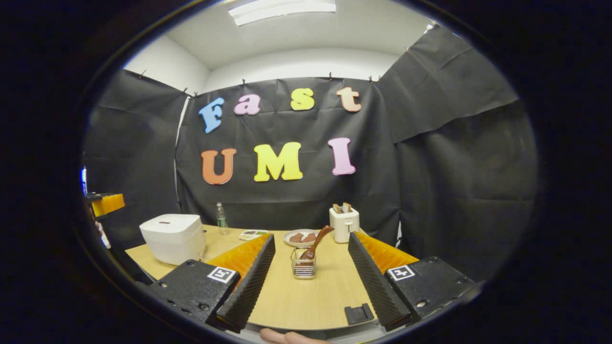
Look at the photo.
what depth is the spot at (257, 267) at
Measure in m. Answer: Roughly 0.095 meters.
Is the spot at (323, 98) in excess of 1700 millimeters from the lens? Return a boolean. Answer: False
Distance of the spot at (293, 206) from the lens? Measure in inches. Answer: Roughly 43.2 inches.
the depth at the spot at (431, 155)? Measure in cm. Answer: Roughly 72.2 centimeters.
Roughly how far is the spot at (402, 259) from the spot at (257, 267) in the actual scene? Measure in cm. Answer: Roughly 11.7 centimeters.
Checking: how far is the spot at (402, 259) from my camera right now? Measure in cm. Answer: Roughly 8.9 centimeters.
